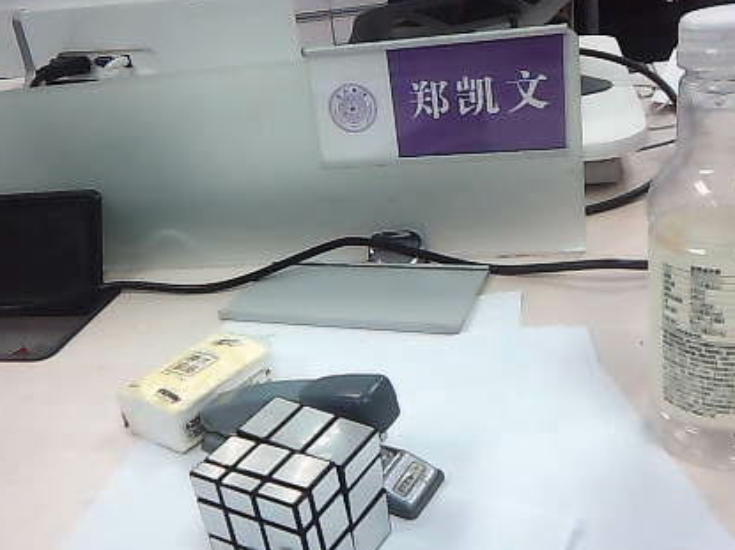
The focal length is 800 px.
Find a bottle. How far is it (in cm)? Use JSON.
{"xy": [730, 241], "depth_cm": 33.3}
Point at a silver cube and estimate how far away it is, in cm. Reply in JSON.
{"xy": [291, 497], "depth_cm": 30.7}
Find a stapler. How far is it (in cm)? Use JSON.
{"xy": [356, 395], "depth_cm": 37.1}
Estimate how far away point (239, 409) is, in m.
0.420
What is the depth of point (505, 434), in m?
0.419
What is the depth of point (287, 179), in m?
0.635
